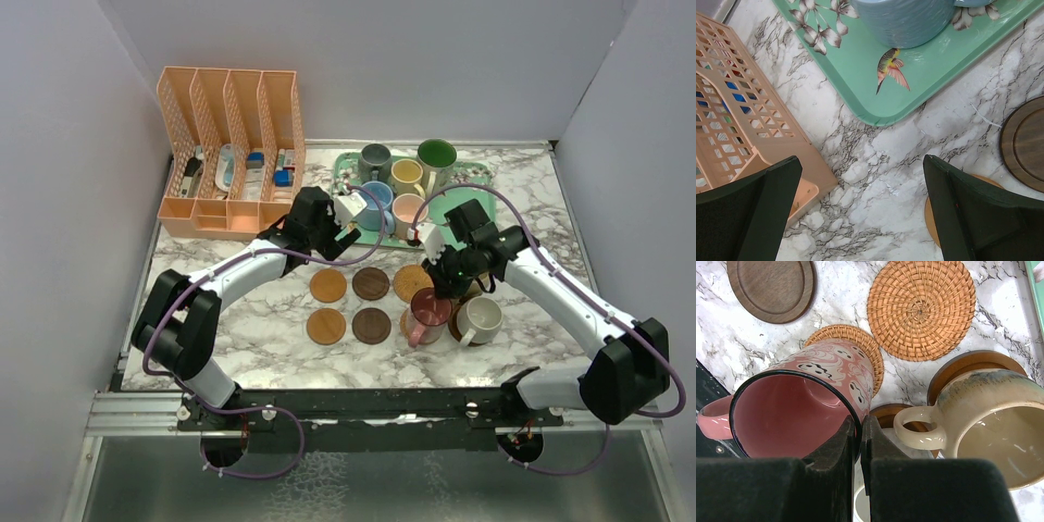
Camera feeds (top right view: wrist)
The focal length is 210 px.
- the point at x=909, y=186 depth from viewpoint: 0.24 m
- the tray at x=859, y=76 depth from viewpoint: 0.26 m
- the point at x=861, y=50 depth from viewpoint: 0.26 m
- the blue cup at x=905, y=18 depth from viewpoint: 0.18 m
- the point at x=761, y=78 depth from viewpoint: 0.31 m
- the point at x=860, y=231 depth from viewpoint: 0.26 m
